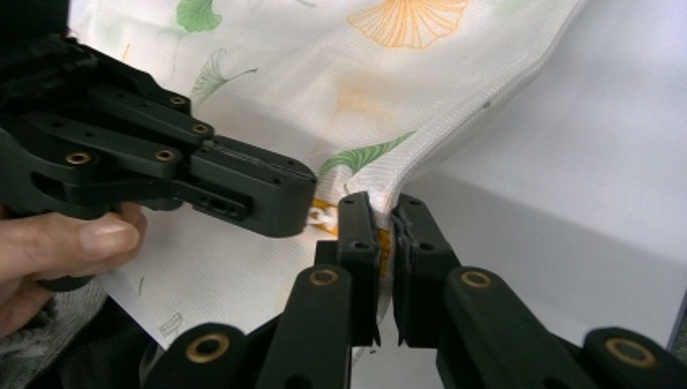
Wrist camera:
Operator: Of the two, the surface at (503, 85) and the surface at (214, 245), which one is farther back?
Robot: the surface at (214, 245)
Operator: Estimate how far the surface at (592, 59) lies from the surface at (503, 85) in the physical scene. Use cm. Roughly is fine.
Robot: 5 centimetres
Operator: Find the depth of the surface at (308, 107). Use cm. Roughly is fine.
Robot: 19 centimetres
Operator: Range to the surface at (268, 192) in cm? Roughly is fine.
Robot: 12 centimetres
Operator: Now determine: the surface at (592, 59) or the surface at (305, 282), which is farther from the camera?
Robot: the surface at (592, 59)
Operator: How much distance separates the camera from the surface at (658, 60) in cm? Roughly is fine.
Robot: 13 centimetres
